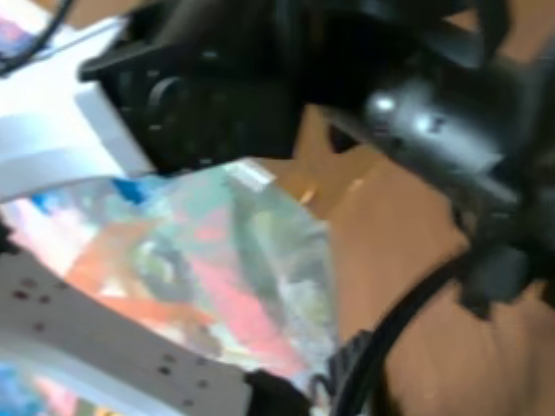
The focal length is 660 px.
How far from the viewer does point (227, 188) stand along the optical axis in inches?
41.02

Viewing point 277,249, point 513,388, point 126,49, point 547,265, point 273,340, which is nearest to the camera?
point 547,265

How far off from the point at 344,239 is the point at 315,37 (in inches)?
27.42

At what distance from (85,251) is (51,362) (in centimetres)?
72.1

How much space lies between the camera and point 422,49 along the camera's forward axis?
235mm

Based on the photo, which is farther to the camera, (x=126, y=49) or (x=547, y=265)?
(x=126, y=49)

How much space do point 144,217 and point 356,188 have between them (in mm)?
345

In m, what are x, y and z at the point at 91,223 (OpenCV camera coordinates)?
(-0.299, 0.027, 1.084)

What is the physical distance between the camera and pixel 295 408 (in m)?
0.491

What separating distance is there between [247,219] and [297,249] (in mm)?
99

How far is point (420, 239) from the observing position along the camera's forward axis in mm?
744

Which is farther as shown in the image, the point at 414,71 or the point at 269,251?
the point at 269,251

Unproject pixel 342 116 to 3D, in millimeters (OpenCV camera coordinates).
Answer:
(26, -35, 259)

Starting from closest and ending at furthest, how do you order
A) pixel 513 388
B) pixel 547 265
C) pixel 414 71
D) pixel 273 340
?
pixel 547 265, pixel 414 71, pixel 513 388, pixel 273 340

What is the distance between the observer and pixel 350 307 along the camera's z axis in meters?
0.792

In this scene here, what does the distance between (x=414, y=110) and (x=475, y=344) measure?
382 mm

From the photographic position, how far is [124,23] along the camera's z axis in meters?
0.282

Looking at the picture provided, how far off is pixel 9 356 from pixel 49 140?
0.598ft

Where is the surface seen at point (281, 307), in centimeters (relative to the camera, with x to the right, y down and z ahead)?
(0.9, 17.7, 114.7)

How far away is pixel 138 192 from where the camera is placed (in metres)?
1.053

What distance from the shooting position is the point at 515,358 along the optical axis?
506 millimetres

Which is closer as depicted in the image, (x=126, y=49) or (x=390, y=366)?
(x=126, y=49)

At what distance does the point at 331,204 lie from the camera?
1043 millimetres
